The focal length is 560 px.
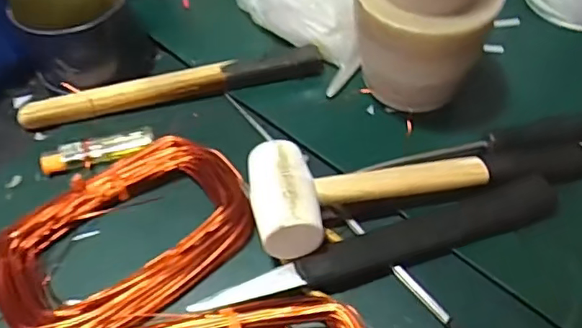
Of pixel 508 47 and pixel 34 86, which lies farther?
pixel 508 47

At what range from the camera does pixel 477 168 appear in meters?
0.408

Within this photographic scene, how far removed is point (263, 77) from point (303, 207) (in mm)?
167

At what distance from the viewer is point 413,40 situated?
1.278 feet

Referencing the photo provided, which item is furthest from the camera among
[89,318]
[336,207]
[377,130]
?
[377,130]

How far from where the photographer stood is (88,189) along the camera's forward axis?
0.423 metres

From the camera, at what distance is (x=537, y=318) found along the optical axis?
369 mm

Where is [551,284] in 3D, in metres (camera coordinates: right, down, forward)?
(0.182, 0.084, 0.387)

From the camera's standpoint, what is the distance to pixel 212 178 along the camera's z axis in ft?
1.395

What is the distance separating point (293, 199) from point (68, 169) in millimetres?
200

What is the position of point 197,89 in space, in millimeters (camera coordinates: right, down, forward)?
(-82, -66, 492)

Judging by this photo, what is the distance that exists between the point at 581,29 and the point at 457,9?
0.221 metres

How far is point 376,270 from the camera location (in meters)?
0.386

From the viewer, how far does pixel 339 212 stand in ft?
1.391

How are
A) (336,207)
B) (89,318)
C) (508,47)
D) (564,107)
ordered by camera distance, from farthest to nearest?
(508,47) > (564,107) > (336,207) > (89,318)

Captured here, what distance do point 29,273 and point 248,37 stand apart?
0.276 meters

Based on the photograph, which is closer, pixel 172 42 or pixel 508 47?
pixel 172 42

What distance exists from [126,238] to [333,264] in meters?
0.157

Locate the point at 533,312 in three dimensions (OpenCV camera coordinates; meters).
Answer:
(0.162, 0.099, 0.371)

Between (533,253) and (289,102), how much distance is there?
23.2 centimetres

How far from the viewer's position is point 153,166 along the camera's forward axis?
43.5cm

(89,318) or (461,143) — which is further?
(461,143)

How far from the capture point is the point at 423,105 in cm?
46.1
